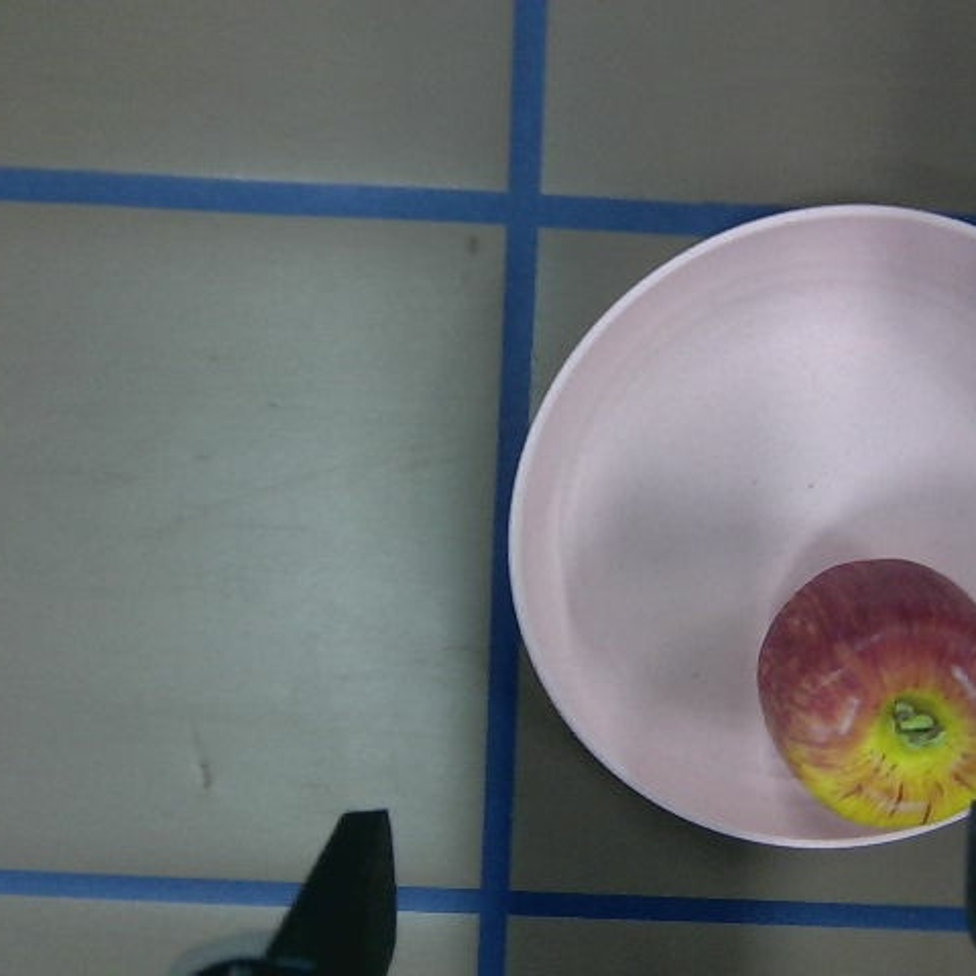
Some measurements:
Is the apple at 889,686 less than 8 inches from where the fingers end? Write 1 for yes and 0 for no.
1

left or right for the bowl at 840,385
Right

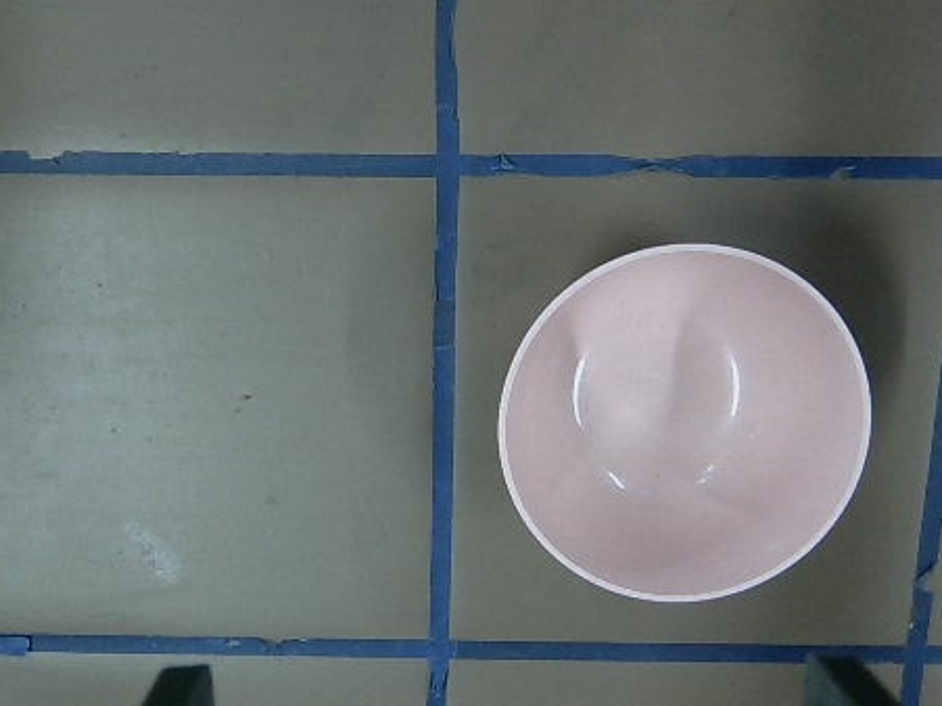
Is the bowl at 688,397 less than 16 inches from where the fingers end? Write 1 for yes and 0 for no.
1

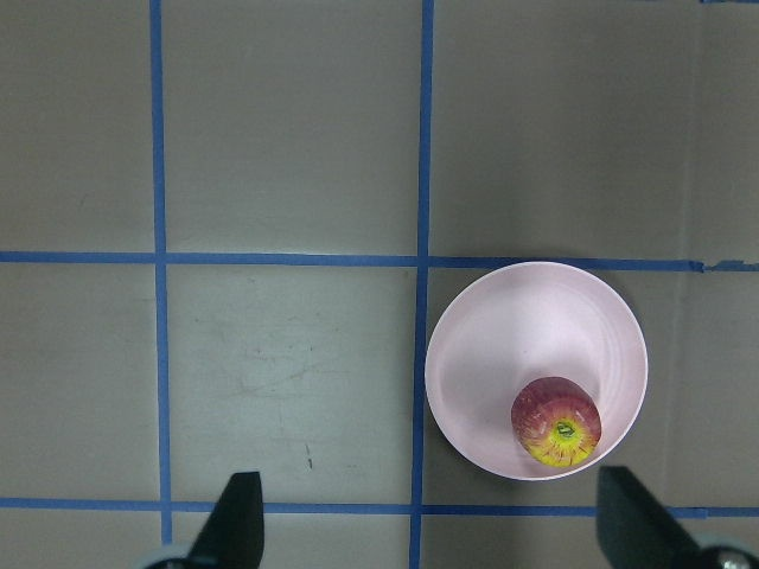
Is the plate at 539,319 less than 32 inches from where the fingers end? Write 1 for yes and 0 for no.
1

